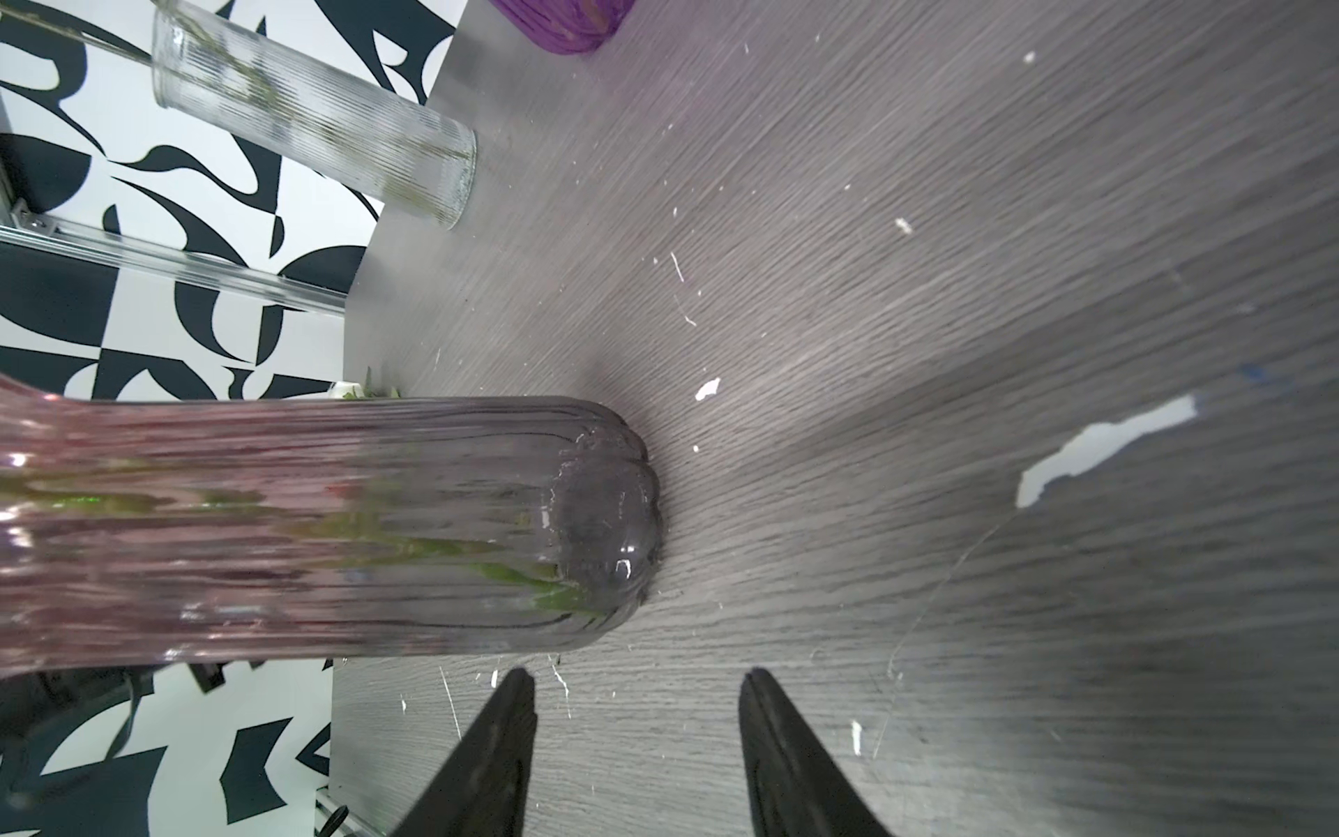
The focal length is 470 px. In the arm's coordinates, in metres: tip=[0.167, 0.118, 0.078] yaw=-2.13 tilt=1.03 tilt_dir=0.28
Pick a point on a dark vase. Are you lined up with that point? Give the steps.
Dark vase: pixel (234, 530)
Where the gripper would land if lowered vertically: (826, 624)
Error right in the image ≈ -0.112 m
Error up in the image ≈ 0.027 m
Image right, in the arm's axes = (cos(yaw), sin(yaw)) = (cos(-2.13), sin(-2.13)) = (-0.531, -0.848)
Image up, in the arm's axes = (-sin(yaw), cos(yaw)) = (0.848, -0.531)
Move = error right × image right + error up × image up = -0.112 × (-0.531, -0.848) + 0.027 × (0.848, -0.531) = (0.082, 0.081) m
New position = tip + move = (0.167, 0.118) + (0.082, 0.081) = (0.249, 0.199) m
Distance to move = √(0.082² + 0.081²) = 0.115 m
Lined up (within 0.02 m)? 0.115 ≥ 0.02, so no
